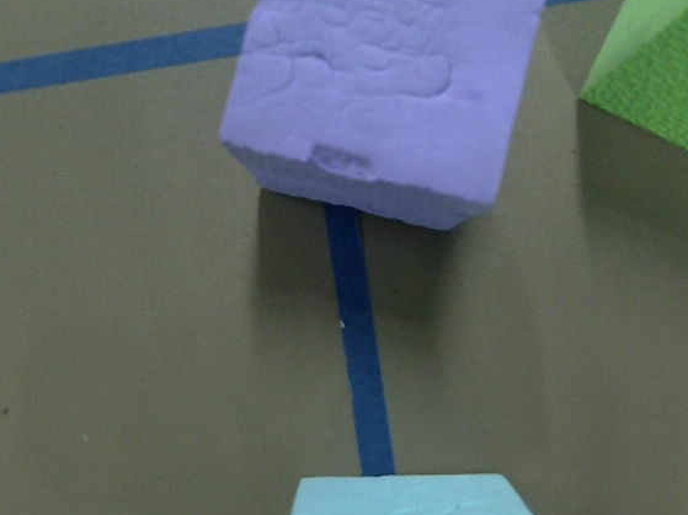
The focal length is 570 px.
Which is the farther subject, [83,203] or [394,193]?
[83,203]

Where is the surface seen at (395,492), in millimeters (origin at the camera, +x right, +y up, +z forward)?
(13, -60, 146)

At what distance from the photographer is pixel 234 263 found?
6.68 inches

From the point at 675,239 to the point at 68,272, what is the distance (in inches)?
7.13

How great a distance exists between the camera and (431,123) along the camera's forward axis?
114 mm

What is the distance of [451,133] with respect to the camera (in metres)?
0.113

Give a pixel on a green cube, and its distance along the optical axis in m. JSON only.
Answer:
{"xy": [662, 60], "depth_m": 0.136}

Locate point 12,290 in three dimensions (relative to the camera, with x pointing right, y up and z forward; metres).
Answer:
(-0.101, -0.010, 0.170)

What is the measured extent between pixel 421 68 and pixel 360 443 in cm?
10.7

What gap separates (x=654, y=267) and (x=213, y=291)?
13.0 centimetres

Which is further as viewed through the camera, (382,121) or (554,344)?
(554,344)

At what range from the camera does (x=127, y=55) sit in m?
0.174

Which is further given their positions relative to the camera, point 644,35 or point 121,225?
point 121,225

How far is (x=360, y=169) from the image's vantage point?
0.113 meters

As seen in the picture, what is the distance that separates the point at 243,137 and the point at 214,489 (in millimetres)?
108

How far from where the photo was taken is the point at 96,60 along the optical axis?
0.174 m

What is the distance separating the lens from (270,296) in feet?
0.555

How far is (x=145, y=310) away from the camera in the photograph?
169mm
